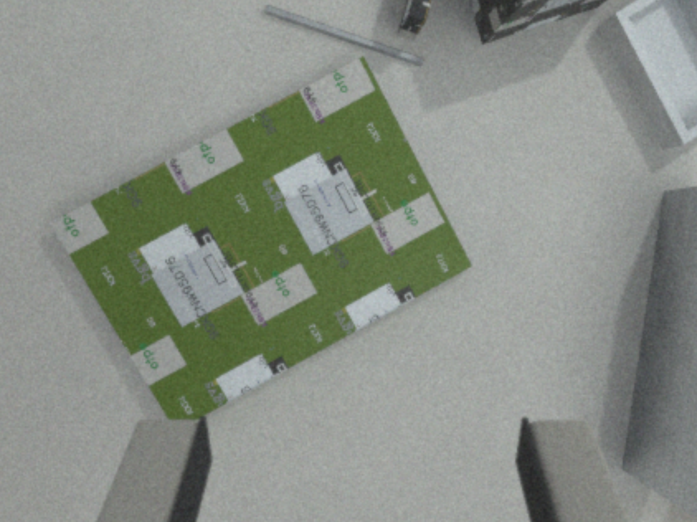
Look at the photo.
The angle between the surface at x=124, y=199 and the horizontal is 0°.
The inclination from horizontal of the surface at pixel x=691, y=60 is 0°.
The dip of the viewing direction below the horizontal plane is 85°.
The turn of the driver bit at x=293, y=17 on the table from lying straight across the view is 16°.
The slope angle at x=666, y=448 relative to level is 90°.
